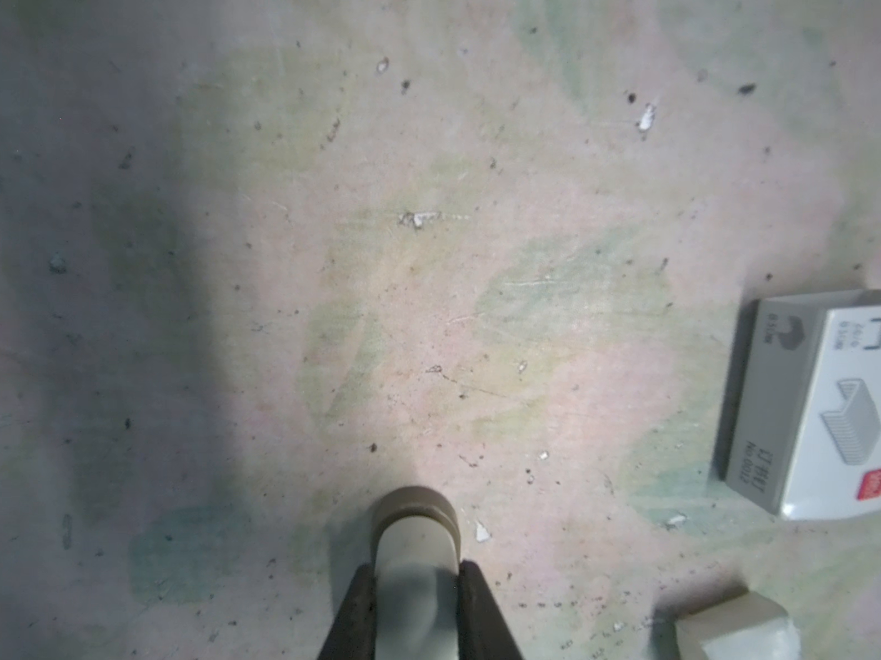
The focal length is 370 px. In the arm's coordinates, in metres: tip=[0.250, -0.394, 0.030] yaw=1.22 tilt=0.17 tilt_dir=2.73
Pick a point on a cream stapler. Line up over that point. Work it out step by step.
Cream stapler: pixel (415, 536)
Where the gripper would land: (411, 579)
Offset right in the image ≈ 0.001 m
Offset up in the image ≈ 0.009 m
Image right, in the arm's axes = (cos(yaw), sin(yaw)) = (cos(1.22), sin(1.22)) = (0.344, 0.939)
Image up, in the arm's axes = (-sin(yaw), cos(yaw)) = (-0.939, 0.344)
Move = offset right × image right + offset up × image up = 0.001 × (0.344, 0.939) + 0.009 × (-0.939, 0.344) = (-0.008, 0.004) m
Target = tip + move = (0.250, -0.394) + (-0.008, 0.004) = (0.242, -0.390) m
Length of the move = √((-0.008)² + 0.004²) = 0.009 m
Lined up already (within 0.02 m)? 0.009 < 0.02, so yes
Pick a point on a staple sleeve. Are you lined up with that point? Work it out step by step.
Staple sleeve: pixel (842, 403)
Where the gripper would land: (411, 579)
Offset right in the image ≈ 0.106 m
Offset up in the image ≈ 0.041 m
Image right, in the arm's axes = (cos(yaw), sin(yaw)) = (cos(1.22), sin(1.22)) = (0.344, 0.939)
Image up, in the arm's axes = (-sin(yaw), cos(yaw)) = (-0.939, 0.344)
Move = offset right × image right + offset up × image up = 0.106 × (0.344, 0.939) + 0.041 × (-0.939, 0.344) = (-0.002, 0.114) m
Target = tip + move = (0.250, -0.394) + (-0.002, 0.114) = (0.248, -0.280) m
Length of the move = √((-0.002)² + 0.114²) = 0.114 m
Lined up (within 0.02 m)? 0.114 ≥ 0.02, so no
